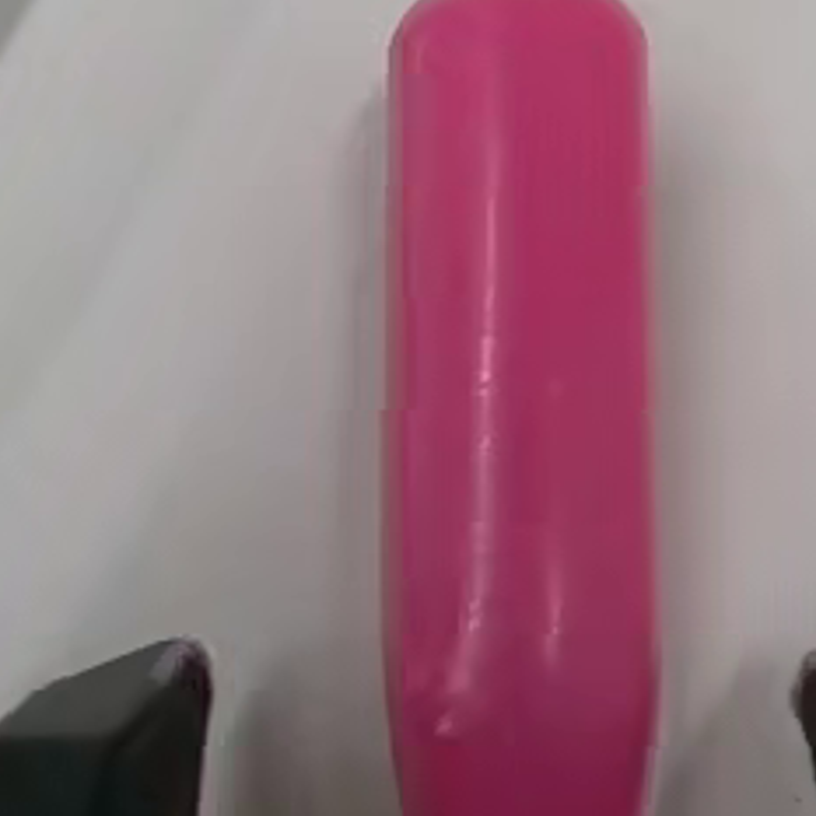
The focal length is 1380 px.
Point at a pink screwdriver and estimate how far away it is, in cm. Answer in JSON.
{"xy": [523, 611], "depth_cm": 9.9}
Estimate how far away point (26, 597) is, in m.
0.113
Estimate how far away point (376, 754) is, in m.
0.109
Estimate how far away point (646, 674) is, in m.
0.101
